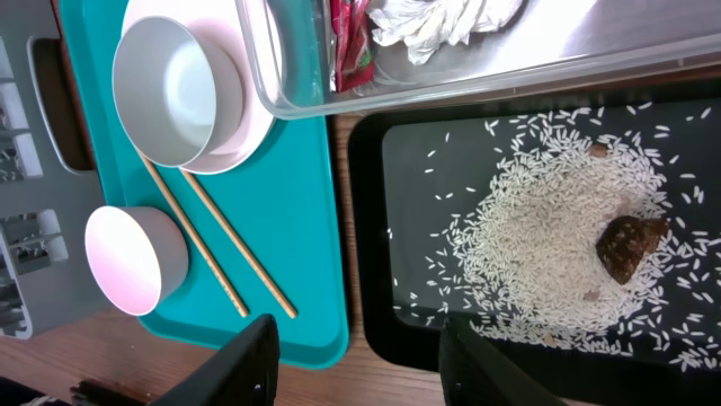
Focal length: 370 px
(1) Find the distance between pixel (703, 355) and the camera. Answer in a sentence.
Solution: In this image, the depth of pixel (703, 355) is roughly 22.6cm.
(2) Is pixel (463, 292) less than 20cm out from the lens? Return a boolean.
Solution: False
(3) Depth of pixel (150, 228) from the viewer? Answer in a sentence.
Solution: The estimated depth of pixel (150, 228) from the camera is 35.9cm.
